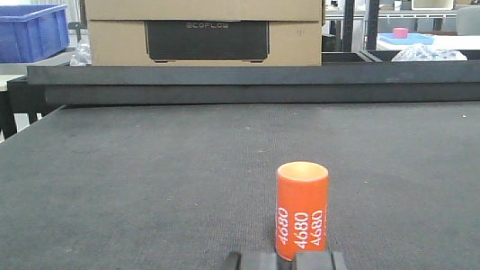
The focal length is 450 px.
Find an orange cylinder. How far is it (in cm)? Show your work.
Location: (302, 179)
Opposite edges: (276, 210), (326, 211)
Apparent size = sqrt((326 - 276)^2 + (211 - 210)^2) = 50 px
Real size ≈ 4.4 cm
Depth = focal length * real size / apparent size = 450 * 4.4 / 50 = 39.6 cm
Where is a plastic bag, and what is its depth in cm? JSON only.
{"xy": [418, 52], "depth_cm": 159.6}
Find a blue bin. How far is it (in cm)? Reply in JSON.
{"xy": [32, 30], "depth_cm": 134.1}
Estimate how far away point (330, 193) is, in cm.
51.8
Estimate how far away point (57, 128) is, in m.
0.774
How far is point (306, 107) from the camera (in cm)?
87.2
